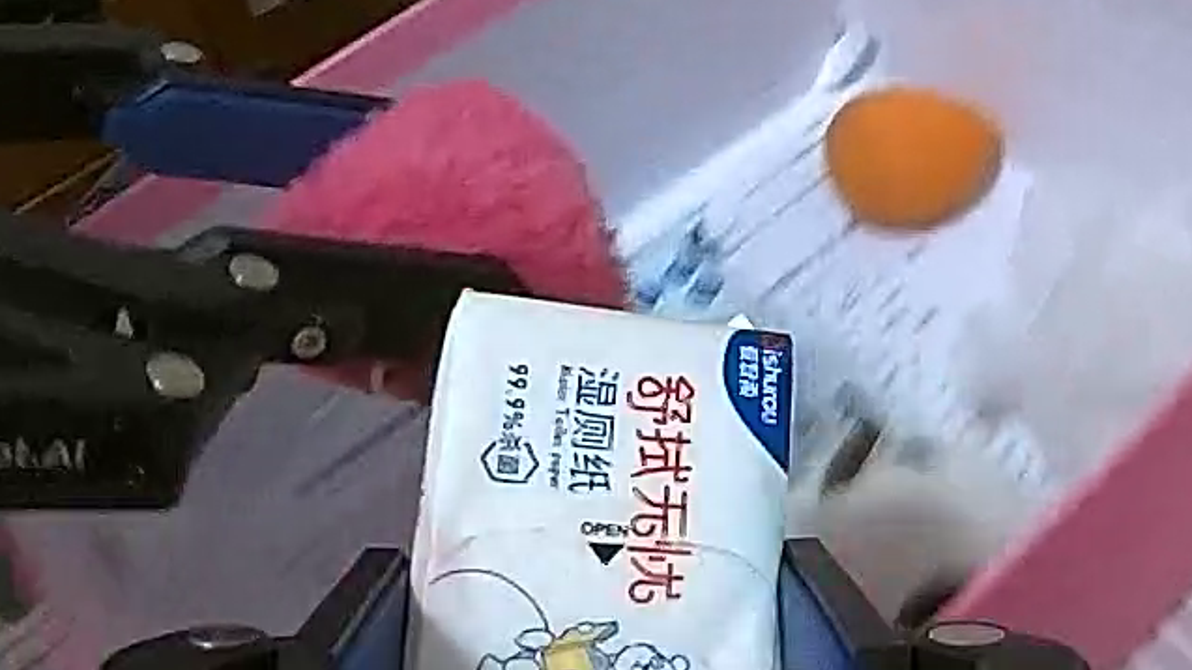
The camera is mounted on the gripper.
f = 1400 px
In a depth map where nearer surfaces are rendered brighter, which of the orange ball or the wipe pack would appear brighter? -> the wipe pack
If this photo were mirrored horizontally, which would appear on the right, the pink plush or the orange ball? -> the pink plush
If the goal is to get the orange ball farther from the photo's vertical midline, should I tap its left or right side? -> left
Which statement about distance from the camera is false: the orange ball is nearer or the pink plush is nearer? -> the orange ball is nearer
